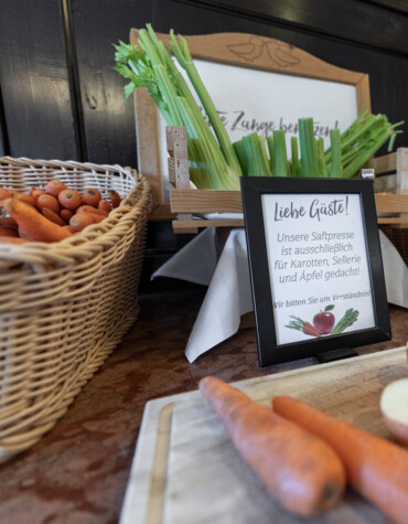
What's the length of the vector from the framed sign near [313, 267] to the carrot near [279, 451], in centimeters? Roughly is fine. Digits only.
24
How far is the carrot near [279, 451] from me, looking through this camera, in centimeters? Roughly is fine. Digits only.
26
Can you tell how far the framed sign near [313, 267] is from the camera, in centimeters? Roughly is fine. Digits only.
44
